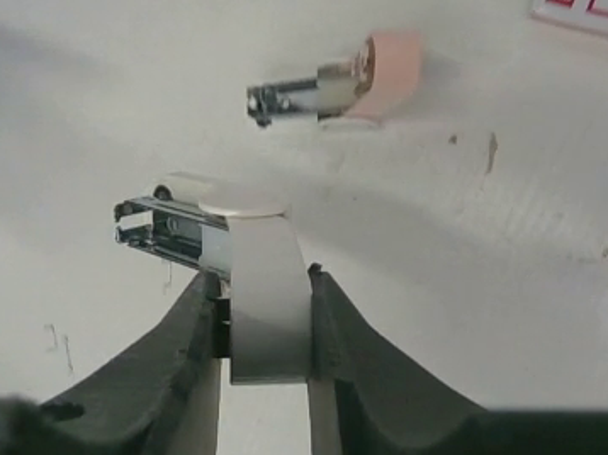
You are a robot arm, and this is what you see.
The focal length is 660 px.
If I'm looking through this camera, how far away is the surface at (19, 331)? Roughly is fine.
Around 15 inches.

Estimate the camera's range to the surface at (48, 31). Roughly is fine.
Roughly 15 inches from the viewpoint.

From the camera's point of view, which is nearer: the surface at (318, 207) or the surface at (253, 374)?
the surface at (253, 374)

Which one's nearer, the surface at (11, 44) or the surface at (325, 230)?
The surface at (325, 230) is closer to the camera.

